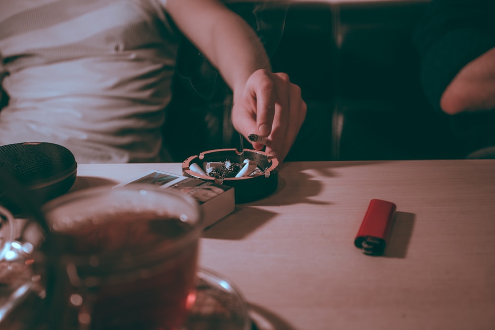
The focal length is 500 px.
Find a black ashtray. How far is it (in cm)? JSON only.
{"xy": [243, 182], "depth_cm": 42.0}
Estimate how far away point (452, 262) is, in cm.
32.6
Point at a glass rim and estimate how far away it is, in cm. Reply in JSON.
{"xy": [119, 252], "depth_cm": 25.1}
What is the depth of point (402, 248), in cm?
34.5
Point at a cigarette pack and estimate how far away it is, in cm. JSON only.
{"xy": [196, 189], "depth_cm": 39.7}
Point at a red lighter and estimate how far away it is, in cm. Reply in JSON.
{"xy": [375, 227], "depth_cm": 35.6}
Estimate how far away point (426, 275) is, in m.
0.316
